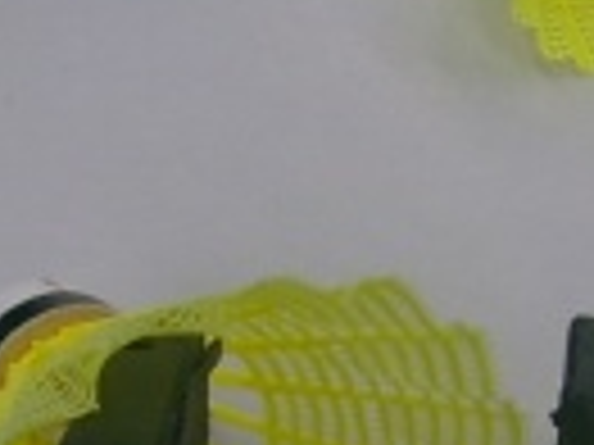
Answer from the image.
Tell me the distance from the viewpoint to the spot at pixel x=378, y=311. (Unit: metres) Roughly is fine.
About 0.17 m.
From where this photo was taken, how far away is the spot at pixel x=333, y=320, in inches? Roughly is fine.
Somewhere near 7 in.
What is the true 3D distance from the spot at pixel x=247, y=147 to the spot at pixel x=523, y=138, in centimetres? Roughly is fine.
approx 6 cm
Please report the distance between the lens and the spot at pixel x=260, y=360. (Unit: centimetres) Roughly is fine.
The camera is 16 cm from the spot at pixel x=260, y=360.
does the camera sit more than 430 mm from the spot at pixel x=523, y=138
No
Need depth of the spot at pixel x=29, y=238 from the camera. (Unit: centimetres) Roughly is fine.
About 18 cm from the camera.
